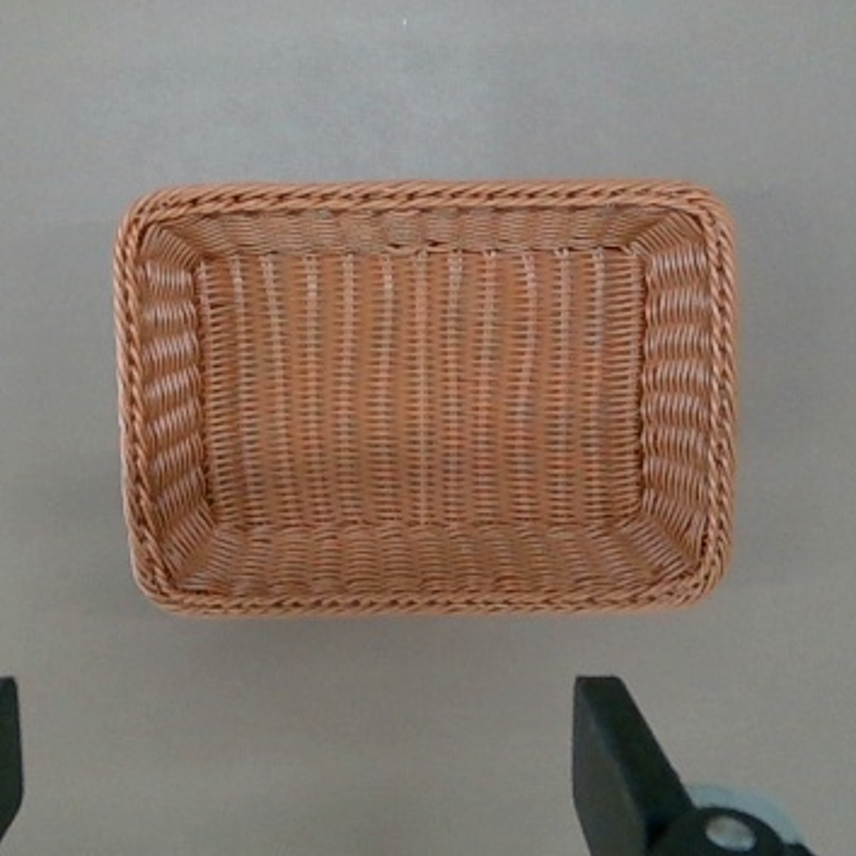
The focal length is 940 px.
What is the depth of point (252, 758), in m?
0.609
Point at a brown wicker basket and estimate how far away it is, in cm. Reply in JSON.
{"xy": [412, 395], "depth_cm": 58.2}
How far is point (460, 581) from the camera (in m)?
0.544
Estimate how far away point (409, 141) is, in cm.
57.1
